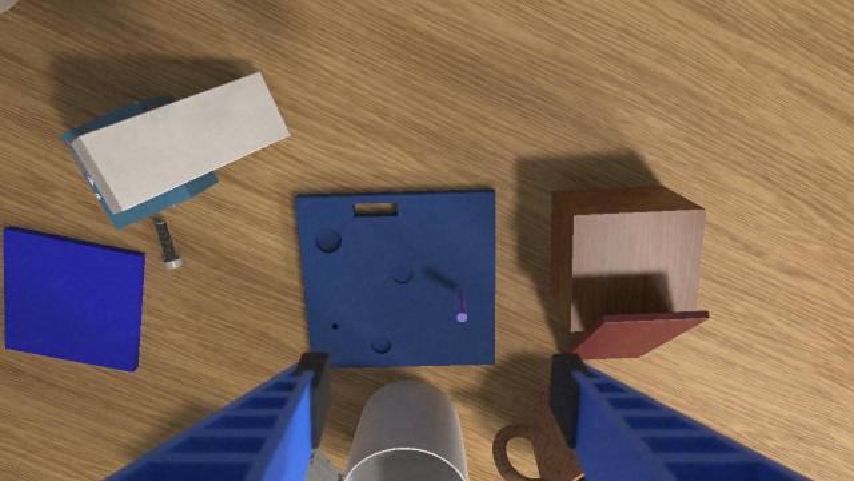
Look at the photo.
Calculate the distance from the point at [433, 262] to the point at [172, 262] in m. 0.18
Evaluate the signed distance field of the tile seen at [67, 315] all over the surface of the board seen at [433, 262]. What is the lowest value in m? 0.11
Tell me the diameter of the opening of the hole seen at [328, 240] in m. 0.02
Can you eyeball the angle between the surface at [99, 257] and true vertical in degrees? 90
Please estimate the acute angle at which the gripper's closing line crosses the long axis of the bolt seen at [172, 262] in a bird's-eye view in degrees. 79
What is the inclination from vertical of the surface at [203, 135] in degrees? 45
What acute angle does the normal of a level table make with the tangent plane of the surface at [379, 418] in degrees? 3
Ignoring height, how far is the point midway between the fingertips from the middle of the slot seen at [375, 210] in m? 0.04
